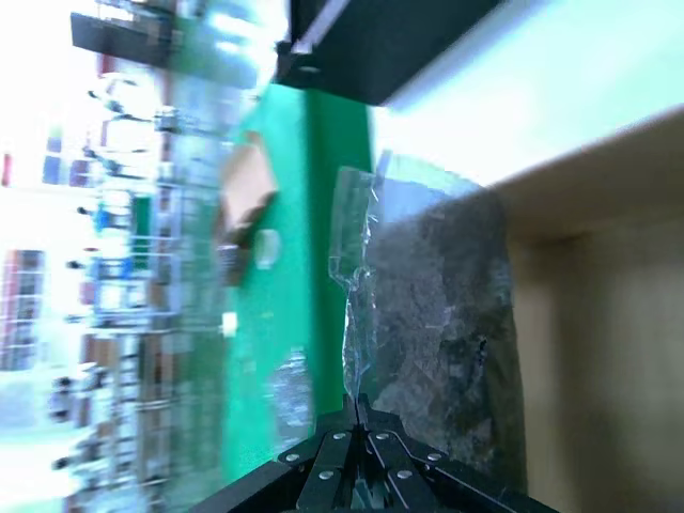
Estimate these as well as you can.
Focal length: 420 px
The surface at [30, 355] lies at roughly 600.0 centimetres from the camera.
The surface at [631, 269] sits 30.6 centimetres from the camera.
Between the surface at [59, 336] and the surface at [600, 238], the more distant from the lens is the surface at [59, 336].
As the crow flies, the surface at [631, 269] to the surface at [600, 238] is 3.3 centimetres.
Measured in 3D, the distance from the surface at [30, 355] to the surface at [75, 328] is 64.7 centimetres.
The camera is separated from the surface at [75, 328] by 631.5 centimetres.
The camera sees the surface at [553, 238] at a depth of 35.3 centimetres.
